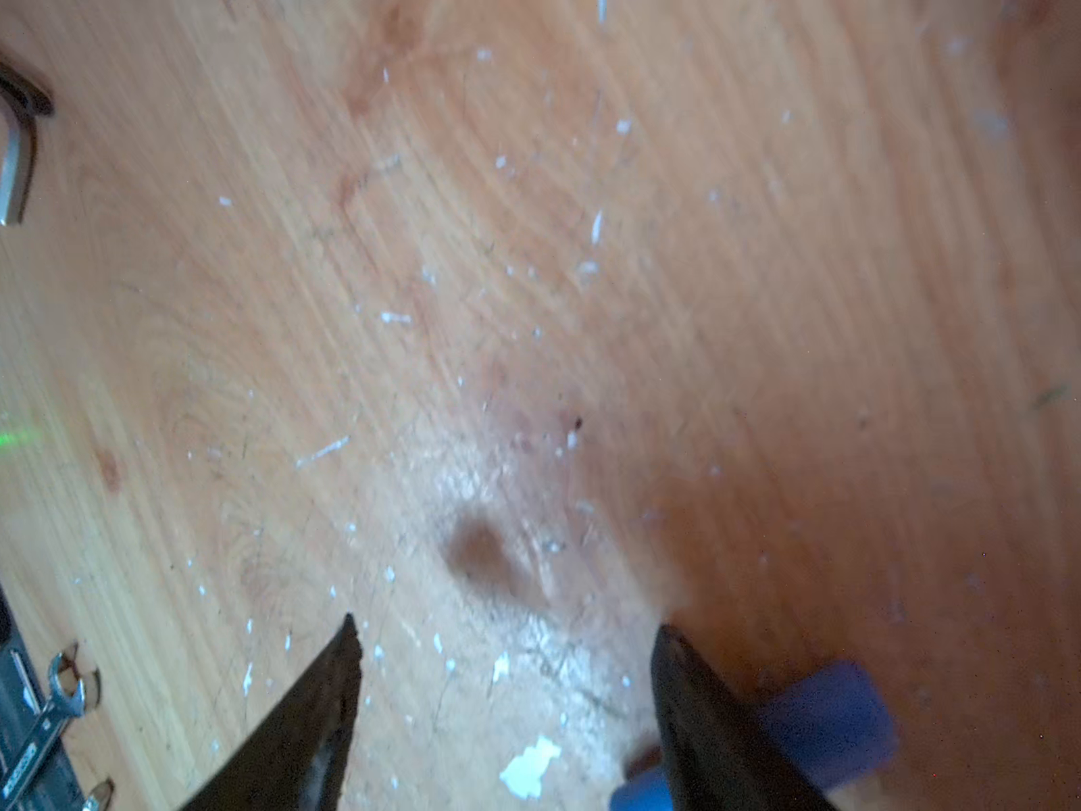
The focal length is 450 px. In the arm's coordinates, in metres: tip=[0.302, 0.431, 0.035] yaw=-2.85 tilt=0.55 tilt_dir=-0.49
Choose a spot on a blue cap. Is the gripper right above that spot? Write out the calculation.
Blue cap: at (833, 716)
Where the gripper would land: (526, 611)
Gap right in the picture ≈ 0.060 m
Gap up in the picture ≈ -0.002 m
Picture right, in the arm's axes = (cos(yaw), sin(yaw)) = (cos(-2.85), sin(-2.85)) = (-0.958, -0.287)
Picture up, in the arm's axes = (-sin(yaw), cos(yaw)) = (0.287, -0.958)
Move = gap right * picture right + gap up * picture up = 0.060 * (-0.958, -0.287) + (-0.002) * (0.287, -0.958) = (-0.058, -0.015) m
Target = tip + move = (0.302, 0.431) + (-0.058, -0.015) = (0.244, 0.416) m
Length of the move = sqrt((-0.058)^2 + (-0.015)^2) = 0.060 m
Lined up (within 0.02 m)? 0.060 >= 0.02, so no
